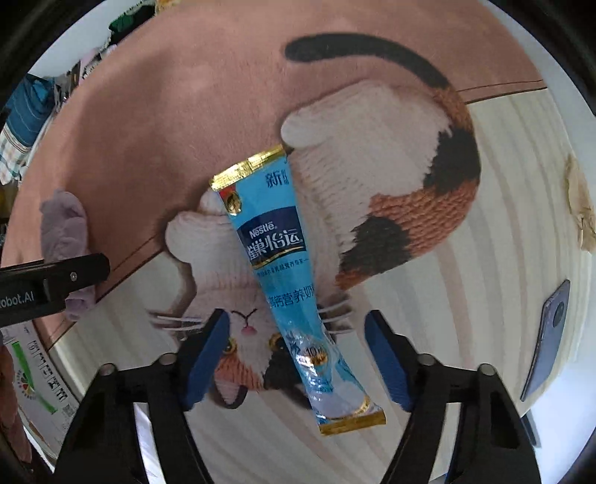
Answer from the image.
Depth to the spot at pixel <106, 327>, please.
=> Approx. 14.6 centimetres
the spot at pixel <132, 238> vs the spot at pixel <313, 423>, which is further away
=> The spot at pixel <313, 423>
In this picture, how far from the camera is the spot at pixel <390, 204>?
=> Approx. 12.8 centimetres
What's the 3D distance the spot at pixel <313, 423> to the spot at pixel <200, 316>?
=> Approx. 13.1 centimetres
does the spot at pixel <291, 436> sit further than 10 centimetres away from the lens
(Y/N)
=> Y
